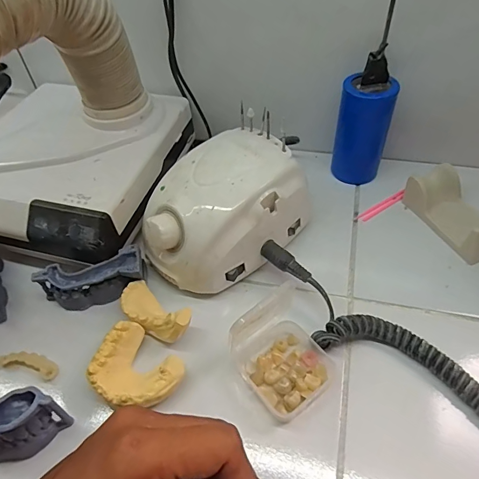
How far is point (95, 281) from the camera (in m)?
0.32
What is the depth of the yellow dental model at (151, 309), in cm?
30.8
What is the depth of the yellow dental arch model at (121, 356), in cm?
28.0
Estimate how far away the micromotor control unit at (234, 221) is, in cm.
33.5
